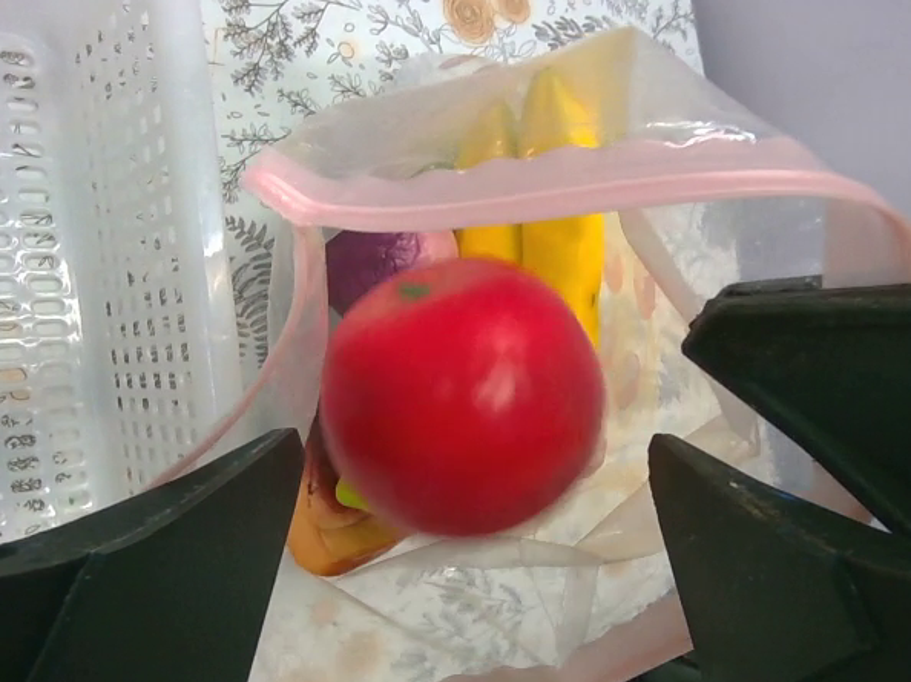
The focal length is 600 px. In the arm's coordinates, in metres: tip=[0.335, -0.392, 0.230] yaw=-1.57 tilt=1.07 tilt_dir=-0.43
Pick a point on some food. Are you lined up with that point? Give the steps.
Food: pixel (462, 397)
Where the gripper would land if lowered vertically: (453, 443)
Gap right in the image ≈ 0.001 m
Gap up in the image ≈ 0.012 m
Image right, in the arm's axes = (cos(yaw), sin(yaw)) = (cos(-1.57), sin(-1.57)) = (0.001, -1.000)
Image up, in the arm's axes = (-sin(yaw), cos(yaw)) = (1.000, 0.001)
Move = gap right × image right + gap up × image up = 0.001 × (0.001, -1.000) + 0.012 × (1.000, 0.001) = (0.012, -0.001) m
Goal = tip + move = (0.335, -0.392) + (0.012, -0.001) = (0.347, -0.393) m
Distance to move = √(0.012² + (-0.001)²) = 0.012 m
Lined up (within 0.02 m)? 0.012 < 0.02, so yes
